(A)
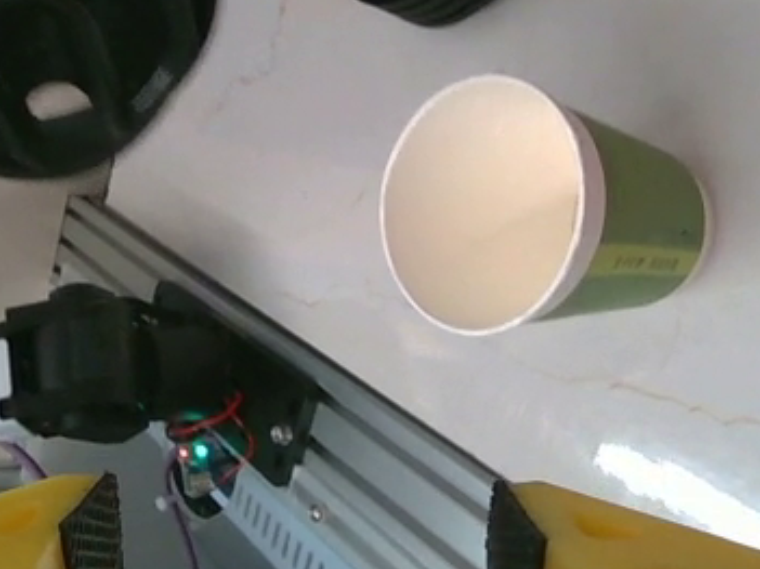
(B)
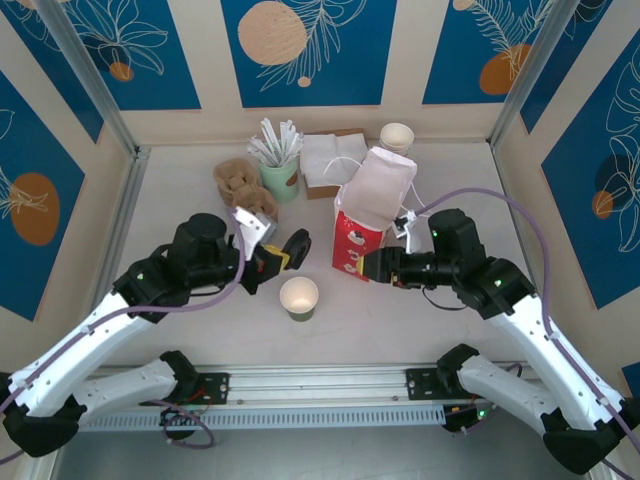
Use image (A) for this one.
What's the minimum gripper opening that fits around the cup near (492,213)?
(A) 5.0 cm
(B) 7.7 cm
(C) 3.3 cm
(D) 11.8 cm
B

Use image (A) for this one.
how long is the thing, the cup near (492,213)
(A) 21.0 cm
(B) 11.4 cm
B

